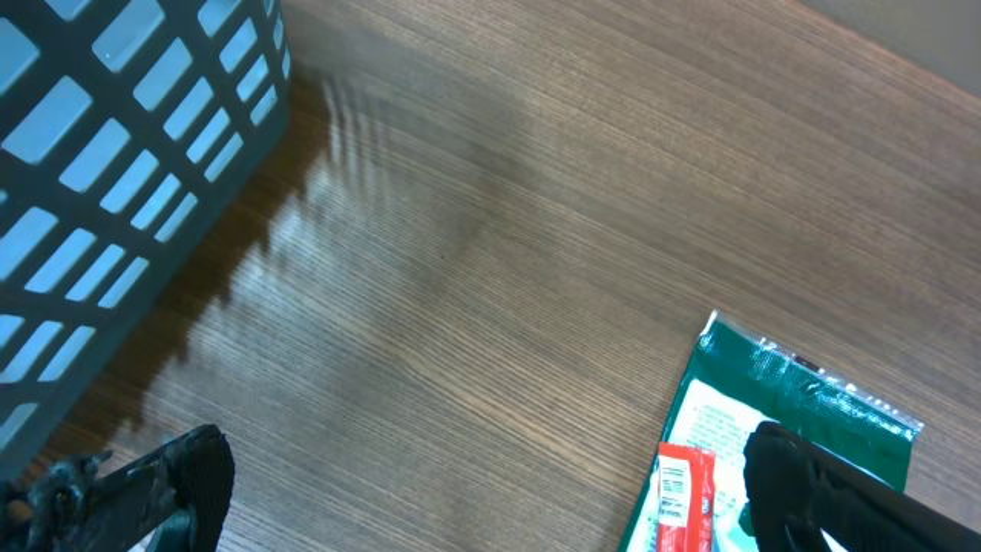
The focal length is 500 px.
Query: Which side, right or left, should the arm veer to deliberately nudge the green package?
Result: right
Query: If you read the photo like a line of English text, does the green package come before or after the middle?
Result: after
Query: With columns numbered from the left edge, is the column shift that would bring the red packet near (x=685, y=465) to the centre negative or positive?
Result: negative
